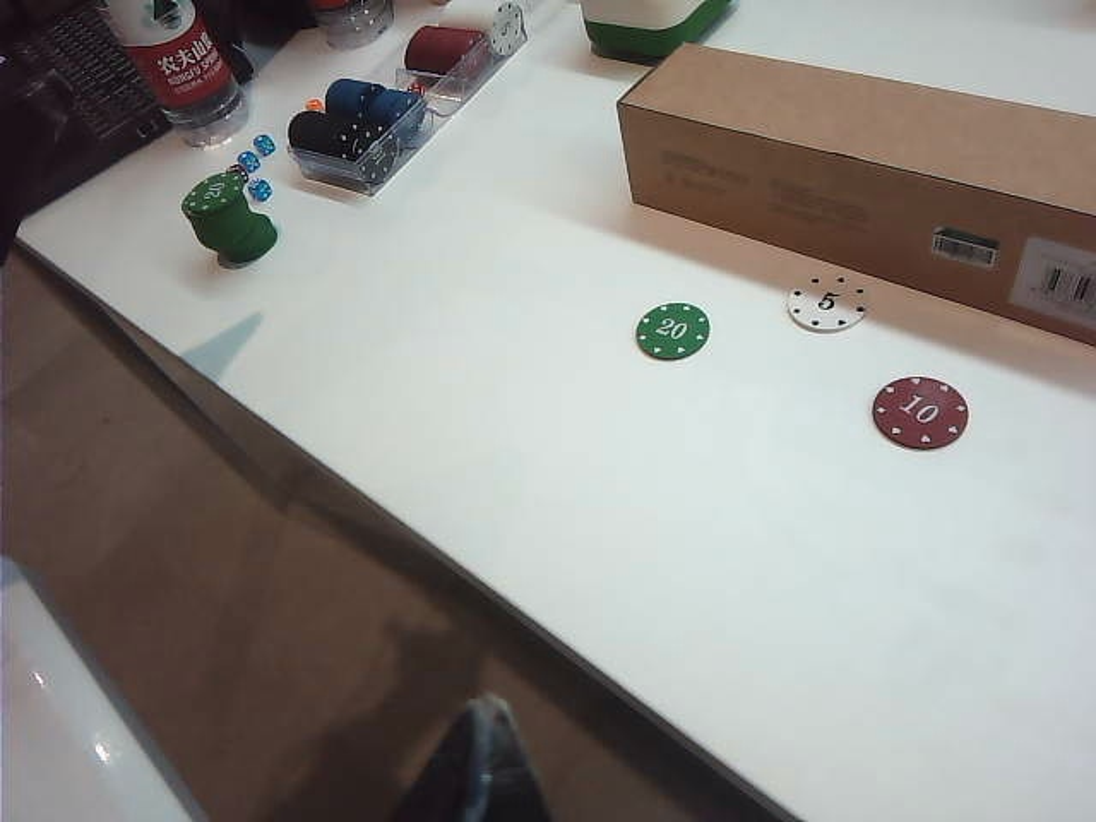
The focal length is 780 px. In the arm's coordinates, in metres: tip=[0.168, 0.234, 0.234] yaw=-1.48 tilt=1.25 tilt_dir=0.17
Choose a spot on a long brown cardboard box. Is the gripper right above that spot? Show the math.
Long brown cardboard box: at (857, 153)
Going straight down, the gripper lands: below the picture
Gap right in the picture ≈ 0.112 m
Gap up in the picture ≈ 0.294 m
Picture right, in the arm's axes = (cos(yaw), sin(yaw)) = (cos(-1.48), sin(-1.48)) = (0.091, -0.996)
Picture up, in the arm's axes = (-sin(yaw), cos(yaw)) = (0.996, 0.091)
Move = gap right * picture right + gap up * picture up = 0.112 * (0.091, -0.996) + 0.294 * (0.996, 0.091) = (0.303, -0.085) m
New position = tip + move = (0.168, 0.234) + (0.303, -0.085) = (0.471, 0.149) m
Length of the move = sqrt(0.303^2 + (-0.085)^2) = 0.315 m
Lined up (within 0.02 m)? 0.315 >= 0.02, so no
